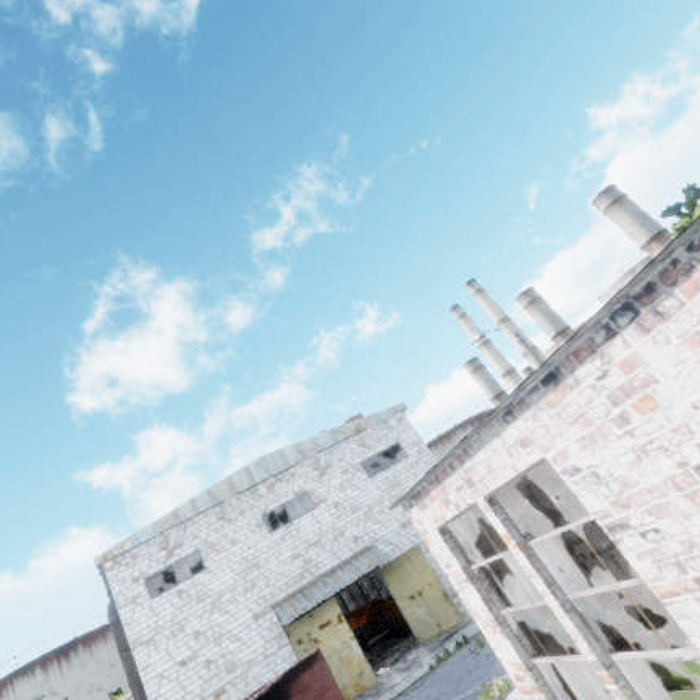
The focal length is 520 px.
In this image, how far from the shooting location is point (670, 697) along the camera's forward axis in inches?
316

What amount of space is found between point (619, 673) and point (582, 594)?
1.05 meters

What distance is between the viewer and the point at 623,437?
552 centimetres

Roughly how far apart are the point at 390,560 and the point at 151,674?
12.5m

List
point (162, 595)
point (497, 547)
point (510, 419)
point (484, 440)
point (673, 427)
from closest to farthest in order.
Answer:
point (673, 427) → point (510, 419) → point (484, 440) → point (497, 547) → point (162, 595)

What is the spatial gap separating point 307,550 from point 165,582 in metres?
15.9

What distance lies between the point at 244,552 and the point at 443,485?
68.0ft

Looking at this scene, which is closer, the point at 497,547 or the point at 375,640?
the point at 497,547

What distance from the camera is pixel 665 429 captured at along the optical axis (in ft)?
16.7

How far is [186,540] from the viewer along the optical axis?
2613 cm

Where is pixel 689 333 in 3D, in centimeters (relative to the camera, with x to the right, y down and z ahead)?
(276, -14, 457)

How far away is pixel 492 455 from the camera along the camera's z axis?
24.4 ft

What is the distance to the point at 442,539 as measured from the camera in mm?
9582

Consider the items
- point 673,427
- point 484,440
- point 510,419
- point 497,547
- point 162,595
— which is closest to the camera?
point 673,427

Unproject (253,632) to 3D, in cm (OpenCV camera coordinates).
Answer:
(-476, 1342, 2485)

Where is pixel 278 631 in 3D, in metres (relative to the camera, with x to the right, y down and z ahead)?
(-3.57, 13.43, 25.14)

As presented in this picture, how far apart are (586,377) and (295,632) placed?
24131mm

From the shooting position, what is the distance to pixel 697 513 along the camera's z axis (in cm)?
518

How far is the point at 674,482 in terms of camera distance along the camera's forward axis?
5247 mm

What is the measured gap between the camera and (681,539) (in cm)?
544

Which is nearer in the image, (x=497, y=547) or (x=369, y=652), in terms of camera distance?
(x=497, y=547)

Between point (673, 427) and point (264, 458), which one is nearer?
point (673, 427)

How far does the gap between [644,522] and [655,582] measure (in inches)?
28.6
